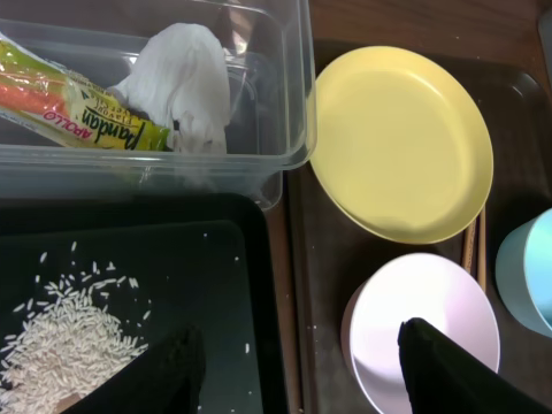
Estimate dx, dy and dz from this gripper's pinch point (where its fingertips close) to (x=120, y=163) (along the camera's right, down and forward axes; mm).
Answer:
(-81, -55, 93)

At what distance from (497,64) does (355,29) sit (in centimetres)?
16.3

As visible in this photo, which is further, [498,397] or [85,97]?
[85,97]

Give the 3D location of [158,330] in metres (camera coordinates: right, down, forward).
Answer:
(-0.080, 0.085, 0.260)

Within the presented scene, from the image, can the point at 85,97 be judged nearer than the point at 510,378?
Yes

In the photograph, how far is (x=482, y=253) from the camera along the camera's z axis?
1.069 ft

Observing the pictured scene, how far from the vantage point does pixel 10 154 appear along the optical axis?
173 millimetres

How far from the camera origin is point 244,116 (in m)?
0.309

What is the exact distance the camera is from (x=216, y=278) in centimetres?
27.7

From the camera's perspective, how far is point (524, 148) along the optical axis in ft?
1.230

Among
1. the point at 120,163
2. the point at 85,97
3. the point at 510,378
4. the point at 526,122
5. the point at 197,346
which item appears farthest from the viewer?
the point at 526,122

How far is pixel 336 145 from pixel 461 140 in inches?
5.08

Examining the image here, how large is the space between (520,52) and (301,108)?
35.1 centimetres

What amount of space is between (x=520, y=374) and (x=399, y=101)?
0.268 meters

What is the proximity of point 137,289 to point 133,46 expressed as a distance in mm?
187

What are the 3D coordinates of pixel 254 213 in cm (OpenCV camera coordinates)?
(-1.4, 0.4, 26.2)

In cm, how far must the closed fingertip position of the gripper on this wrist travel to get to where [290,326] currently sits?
19.2

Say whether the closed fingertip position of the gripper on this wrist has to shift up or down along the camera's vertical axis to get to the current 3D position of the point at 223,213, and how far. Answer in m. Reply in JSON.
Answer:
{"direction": "up", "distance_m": 0.029}

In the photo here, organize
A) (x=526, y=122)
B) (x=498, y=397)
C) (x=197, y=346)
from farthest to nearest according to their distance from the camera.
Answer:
1. (x=526, y=122)
2. (x=197, y=346)
3. (x=498, y=397)

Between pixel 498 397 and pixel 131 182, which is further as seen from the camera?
pixel 131 182

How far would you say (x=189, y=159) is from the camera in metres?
0.190

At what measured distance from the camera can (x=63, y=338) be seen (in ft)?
0.799

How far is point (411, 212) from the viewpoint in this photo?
0.322 meters

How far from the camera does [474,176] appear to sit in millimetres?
334

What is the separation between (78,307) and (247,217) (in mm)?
126

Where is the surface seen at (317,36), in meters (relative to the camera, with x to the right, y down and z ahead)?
(0.040, -0.161, 0.349)

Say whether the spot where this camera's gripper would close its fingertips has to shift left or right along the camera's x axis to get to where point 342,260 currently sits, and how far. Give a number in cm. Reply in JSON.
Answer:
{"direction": "right", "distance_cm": 4.9}
